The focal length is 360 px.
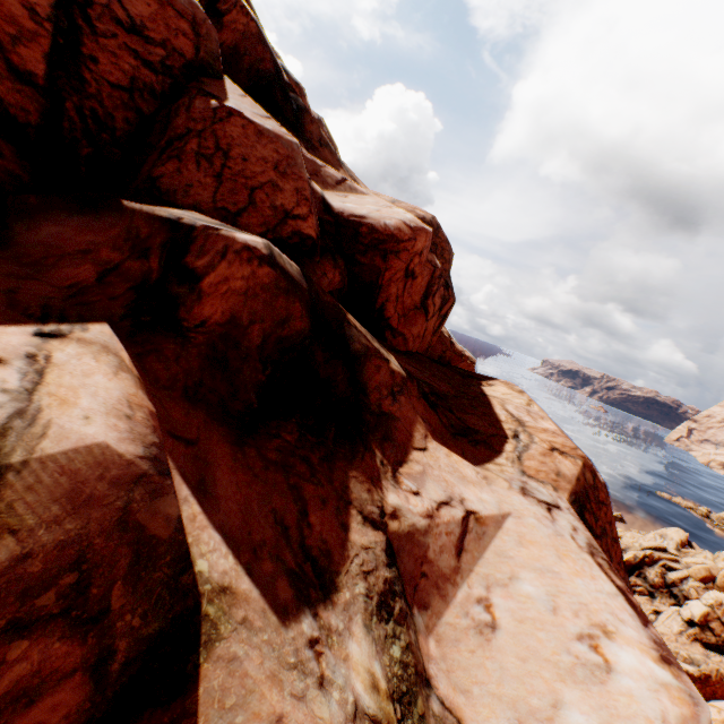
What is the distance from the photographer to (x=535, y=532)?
30.7 ft

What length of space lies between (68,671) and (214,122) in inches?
476

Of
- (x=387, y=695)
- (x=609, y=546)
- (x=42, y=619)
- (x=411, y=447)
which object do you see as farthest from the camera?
(x=609, y=546)

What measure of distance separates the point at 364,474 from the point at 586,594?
18.4ft

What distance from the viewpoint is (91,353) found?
5.04m

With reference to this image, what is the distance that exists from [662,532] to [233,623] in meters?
45.7

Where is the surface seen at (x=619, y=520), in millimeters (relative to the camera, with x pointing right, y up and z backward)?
(34214, -21130, -48125)

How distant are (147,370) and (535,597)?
923 cm

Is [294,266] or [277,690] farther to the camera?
[294,266]

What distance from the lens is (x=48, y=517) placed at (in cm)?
333

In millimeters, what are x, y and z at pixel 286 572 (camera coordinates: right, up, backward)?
(-1153, -3233, -5547)

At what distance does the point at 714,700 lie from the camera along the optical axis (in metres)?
22.0

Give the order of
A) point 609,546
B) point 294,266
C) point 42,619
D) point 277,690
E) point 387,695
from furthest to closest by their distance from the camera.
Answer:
point 609,546, point 294,266, point 387,695, point 277,690, point 42,619

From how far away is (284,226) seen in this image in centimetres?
1131

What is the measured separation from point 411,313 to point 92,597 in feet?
51.9

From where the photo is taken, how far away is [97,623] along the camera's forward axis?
11.1ft

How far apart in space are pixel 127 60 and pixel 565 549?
17677mm

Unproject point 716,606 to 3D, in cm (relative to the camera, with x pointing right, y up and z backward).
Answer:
(2423, -1673, -2473)

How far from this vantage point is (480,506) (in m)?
9.40

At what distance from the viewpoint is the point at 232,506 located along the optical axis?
5742mm

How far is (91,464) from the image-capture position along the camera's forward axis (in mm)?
3738

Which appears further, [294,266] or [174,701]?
[294,266]
